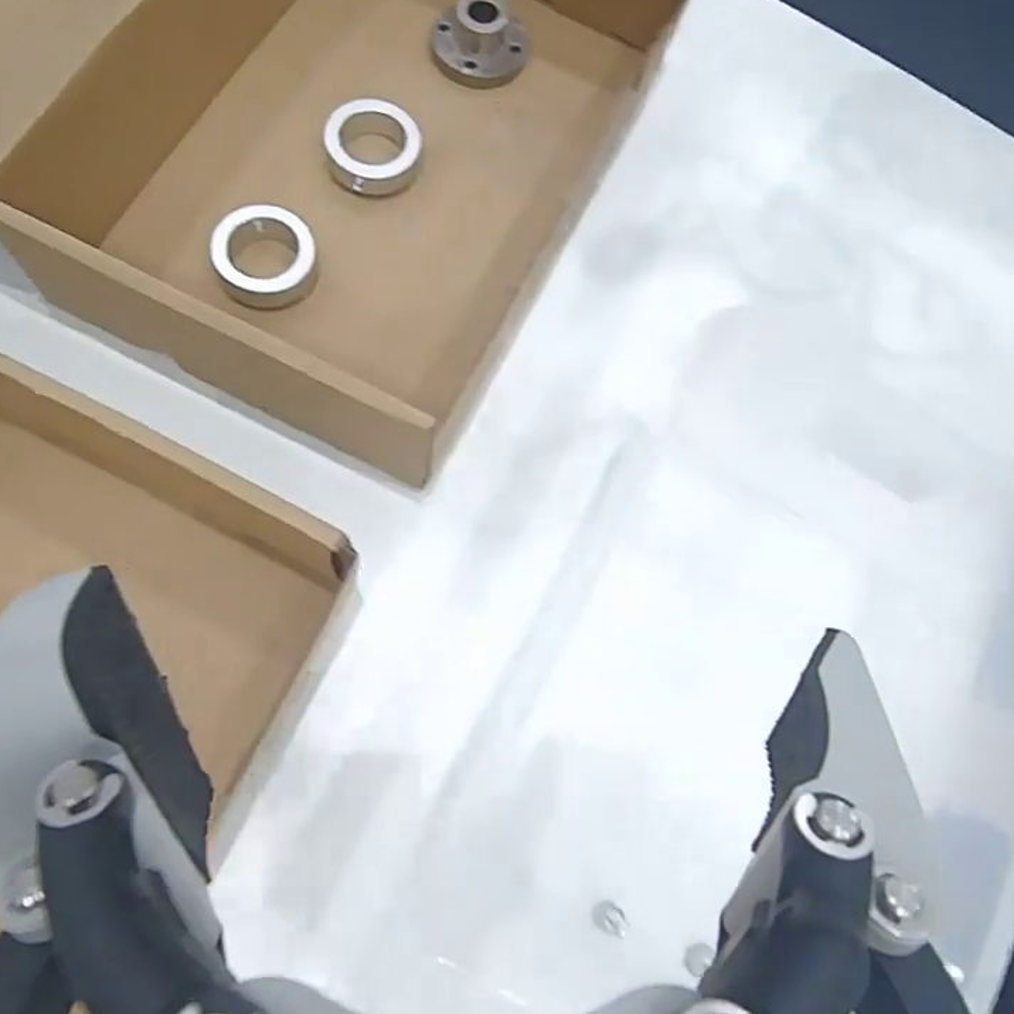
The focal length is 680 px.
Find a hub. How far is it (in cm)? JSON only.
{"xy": [477, 41], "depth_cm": 36.0}
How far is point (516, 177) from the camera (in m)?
0.367
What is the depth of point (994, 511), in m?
0.366
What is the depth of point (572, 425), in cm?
34.5
